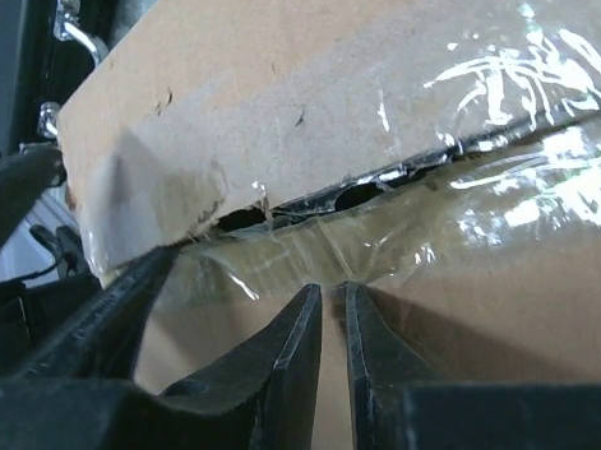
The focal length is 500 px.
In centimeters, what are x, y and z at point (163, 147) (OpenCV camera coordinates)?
(-4.7, -2.7, 18.0)

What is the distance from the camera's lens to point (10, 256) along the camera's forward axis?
0.66 m

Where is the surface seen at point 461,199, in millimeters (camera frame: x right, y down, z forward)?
(36, -6, 109)

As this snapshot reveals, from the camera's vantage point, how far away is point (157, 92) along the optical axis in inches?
6.93

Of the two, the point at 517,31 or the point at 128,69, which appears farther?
the point at 128,69

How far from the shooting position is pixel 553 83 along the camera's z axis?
8.7cm

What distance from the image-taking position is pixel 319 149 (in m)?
0.13

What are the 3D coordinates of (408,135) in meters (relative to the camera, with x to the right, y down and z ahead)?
(0.024, -0.020, 0.108)

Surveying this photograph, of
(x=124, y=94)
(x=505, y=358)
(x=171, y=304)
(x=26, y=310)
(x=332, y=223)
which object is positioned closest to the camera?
(x=505, y=358)

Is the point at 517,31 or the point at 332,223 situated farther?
the point at 332,223

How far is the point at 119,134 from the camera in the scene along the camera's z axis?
0.662 feet

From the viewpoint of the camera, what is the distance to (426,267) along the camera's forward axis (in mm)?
119

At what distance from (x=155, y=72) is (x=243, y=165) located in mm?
53

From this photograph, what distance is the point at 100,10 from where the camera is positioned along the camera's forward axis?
1.247ft

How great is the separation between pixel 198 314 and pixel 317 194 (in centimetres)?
9.3

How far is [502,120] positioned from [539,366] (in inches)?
2.14

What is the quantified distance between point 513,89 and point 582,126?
14 millimetres

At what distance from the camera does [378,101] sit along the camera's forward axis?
112 mm

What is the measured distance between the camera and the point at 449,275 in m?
0.12

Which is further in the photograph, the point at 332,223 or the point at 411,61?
the point at 332,223

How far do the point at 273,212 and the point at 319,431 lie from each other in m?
0.07

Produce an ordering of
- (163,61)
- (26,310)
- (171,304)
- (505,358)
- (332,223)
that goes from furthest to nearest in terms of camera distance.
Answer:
(26,310)
(171,304)
(163,61)
(332,223)
(505,358)
